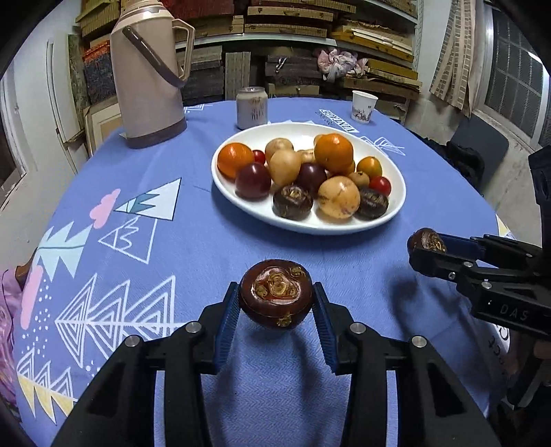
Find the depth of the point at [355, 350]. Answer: 68 mm
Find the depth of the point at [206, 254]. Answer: 198 mm
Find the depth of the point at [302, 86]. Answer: 1170 mm
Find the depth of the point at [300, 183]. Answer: 230 mm
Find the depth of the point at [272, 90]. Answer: 1168 mm
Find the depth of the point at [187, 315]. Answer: 156 mm
